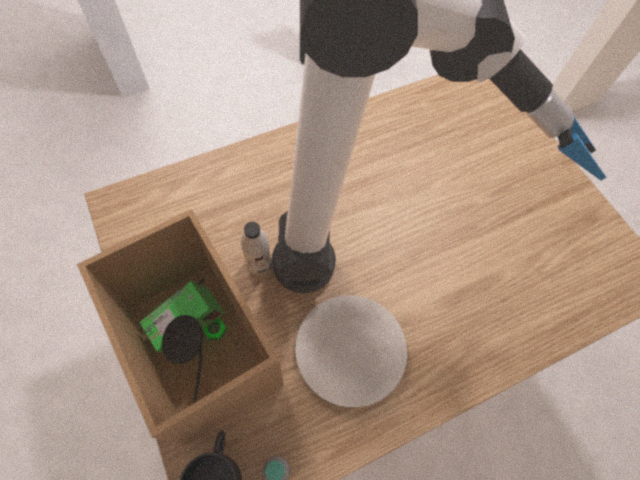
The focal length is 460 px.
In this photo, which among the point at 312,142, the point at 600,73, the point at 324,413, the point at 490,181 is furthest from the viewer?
the point at 600,73

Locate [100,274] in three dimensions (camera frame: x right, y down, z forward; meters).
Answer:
(-0.370, 0.058, 0.774)

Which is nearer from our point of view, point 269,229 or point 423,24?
point 423,24

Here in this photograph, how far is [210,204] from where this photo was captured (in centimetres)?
104.4

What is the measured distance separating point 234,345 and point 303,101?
542 millimetres

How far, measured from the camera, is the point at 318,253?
850 mm

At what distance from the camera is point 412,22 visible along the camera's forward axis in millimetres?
389

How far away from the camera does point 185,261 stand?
0.90m

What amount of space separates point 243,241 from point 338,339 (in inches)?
10.66

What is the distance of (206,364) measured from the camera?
0.88 metres

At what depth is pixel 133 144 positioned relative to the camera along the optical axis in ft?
6.30

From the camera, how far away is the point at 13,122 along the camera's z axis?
6.379 ft

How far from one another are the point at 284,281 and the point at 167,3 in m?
2.00

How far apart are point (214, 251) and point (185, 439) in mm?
322

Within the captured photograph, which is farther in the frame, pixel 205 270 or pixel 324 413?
pixel 205 270

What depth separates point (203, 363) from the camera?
0.88 metres

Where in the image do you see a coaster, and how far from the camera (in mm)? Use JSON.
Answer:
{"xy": [182, 339], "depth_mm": 807}

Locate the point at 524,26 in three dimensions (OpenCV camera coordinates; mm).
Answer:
(1046, -1092, 2347)
